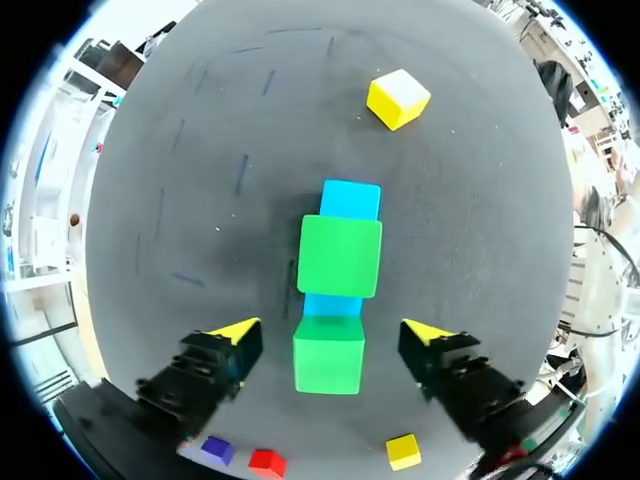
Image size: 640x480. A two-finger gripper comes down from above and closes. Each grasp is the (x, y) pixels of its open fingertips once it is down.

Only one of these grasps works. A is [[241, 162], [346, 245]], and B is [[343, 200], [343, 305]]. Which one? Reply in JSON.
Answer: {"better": "B", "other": "finger_hits_object"}

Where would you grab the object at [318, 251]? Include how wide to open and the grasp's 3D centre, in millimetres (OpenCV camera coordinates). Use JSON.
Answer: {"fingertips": [[288, 251], [388, 255]], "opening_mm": 52, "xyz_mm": [5, 5, 108]}

